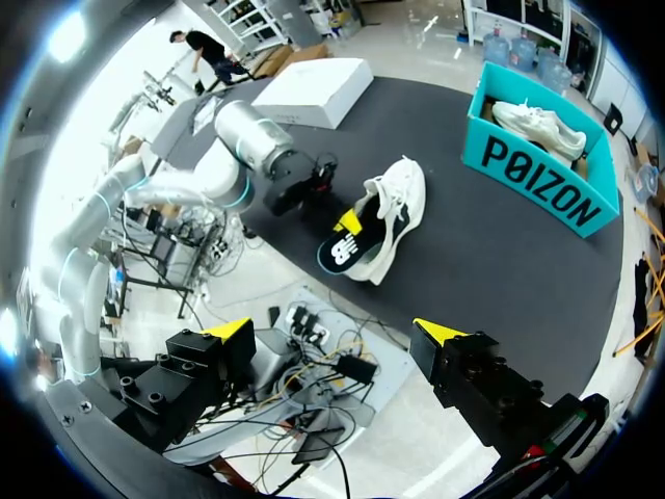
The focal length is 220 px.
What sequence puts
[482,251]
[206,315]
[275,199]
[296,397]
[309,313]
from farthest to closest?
[206,315]
[309,313]
[296,397]
[482,251]
[275,199]

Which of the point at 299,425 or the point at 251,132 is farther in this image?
the point at 299,425

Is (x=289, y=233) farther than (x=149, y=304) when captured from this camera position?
No

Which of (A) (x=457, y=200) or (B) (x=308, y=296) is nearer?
(A) (x=457, y=200)

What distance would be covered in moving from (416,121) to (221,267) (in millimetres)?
1760

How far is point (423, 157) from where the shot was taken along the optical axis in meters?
0.48

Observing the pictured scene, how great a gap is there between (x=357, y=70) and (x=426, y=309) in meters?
0.72

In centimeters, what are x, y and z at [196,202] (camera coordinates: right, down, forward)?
(-28.3, -8.9, 38.5)

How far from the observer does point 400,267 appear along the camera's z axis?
1.454 feet

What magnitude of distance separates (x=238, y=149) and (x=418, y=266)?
0.43 metres

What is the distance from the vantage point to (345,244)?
13.88 inches

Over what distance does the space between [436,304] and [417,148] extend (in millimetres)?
379

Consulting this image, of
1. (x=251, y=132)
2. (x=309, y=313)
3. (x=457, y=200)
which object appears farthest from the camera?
(x=309, y=313)

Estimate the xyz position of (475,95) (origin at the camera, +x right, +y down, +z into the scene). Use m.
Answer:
(0.296, -0.316, 0.309)

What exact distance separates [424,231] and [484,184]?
0.639ft

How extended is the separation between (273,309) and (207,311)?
2.595 ft

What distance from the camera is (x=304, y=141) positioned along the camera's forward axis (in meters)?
0.65

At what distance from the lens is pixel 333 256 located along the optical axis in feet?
1.12

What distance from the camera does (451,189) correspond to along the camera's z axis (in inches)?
17.30

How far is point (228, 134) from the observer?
1.172ft

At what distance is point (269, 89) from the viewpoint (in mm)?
675

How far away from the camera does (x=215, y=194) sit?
0.36 m

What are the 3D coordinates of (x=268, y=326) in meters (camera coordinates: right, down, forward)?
(-0.450, 0.559, 1.391)
